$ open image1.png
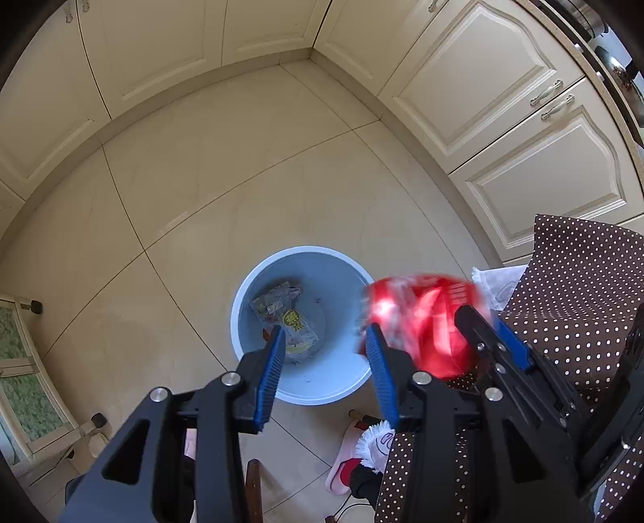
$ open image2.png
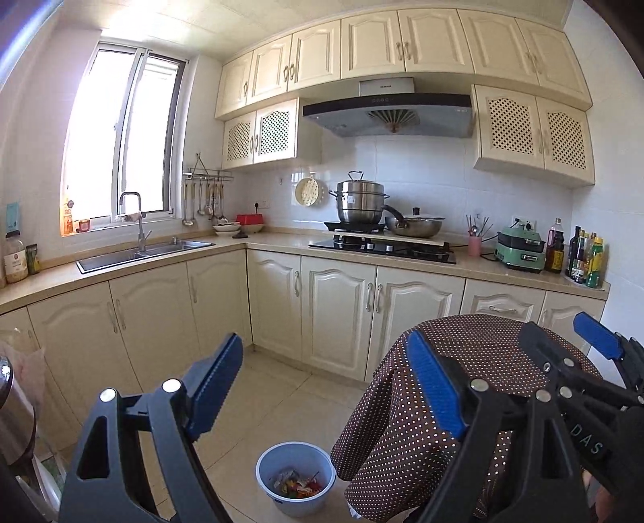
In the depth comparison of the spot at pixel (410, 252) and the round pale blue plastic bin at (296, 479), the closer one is the round pale blue plastic bin at (296, 479).
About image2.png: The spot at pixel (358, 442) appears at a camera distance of 50.6 cm.
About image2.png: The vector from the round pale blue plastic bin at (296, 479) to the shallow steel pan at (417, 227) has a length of 122.6 cm.
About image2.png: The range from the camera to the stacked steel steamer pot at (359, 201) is 131.0 cm.
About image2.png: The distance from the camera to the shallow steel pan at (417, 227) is 113.8 cm.
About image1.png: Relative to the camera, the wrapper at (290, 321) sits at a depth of 55.8 cm.
